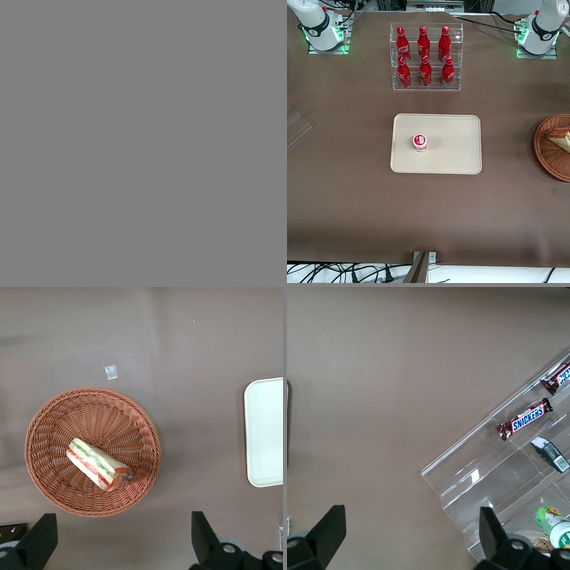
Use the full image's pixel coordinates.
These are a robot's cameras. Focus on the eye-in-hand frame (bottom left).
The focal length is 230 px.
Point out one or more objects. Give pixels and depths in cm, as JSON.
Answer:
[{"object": "small scrap", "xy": [111, 372], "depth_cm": 52.5}, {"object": "sandwich", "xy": [99, 464], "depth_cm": 45.5}, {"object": "round reddish-brown basket", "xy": [44, 482], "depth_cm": 51.4}]

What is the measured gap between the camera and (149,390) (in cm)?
53.4

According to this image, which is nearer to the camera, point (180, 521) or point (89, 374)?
point (89, 374)

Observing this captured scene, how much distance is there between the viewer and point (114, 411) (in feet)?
1.725

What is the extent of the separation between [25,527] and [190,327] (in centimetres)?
62.5

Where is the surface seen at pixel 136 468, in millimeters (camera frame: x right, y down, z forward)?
(-12, 95, 546)

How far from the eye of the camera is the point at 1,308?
0.495 metres

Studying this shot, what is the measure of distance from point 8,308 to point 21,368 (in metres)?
0.125

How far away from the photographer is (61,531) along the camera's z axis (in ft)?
1.920

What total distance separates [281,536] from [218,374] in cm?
46.8

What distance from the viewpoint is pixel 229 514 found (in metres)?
0.594

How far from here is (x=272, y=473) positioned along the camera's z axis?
57.6 centimetres

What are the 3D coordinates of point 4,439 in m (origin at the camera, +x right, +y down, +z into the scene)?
(-0.328, 0.026, 0.541)

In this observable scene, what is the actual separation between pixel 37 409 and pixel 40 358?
0.117 m

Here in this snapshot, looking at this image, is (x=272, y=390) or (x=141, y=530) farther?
(x=141, y=530)

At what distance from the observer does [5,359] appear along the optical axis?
512 mm

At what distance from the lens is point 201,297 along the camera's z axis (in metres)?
0.506

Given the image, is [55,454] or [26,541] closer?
[26,541]
